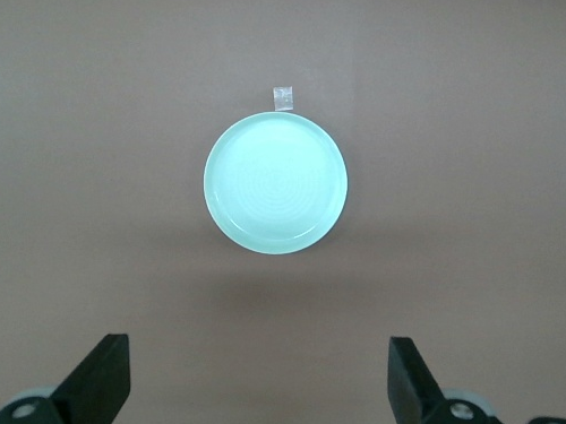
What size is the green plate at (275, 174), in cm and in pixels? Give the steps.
Physical size ≈ 18.6 cm
Edges: (204, 183), (346, 183)
Size in pixels = 346 - 204 = 142 px
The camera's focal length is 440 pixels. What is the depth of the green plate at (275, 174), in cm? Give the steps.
Distance from the camera = focal length × physical size / size in pixels = 440 × 18.6 / 142 = 57.6 cm
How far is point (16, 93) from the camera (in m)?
0.579
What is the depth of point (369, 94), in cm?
57.5
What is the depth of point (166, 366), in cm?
61.0
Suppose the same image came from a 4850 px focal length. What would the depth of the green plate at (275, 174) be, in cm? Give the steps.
Distance from the camera = focal length × physical size / size in pixels = 4850 × 18.6 / 142 = 635.3 cm
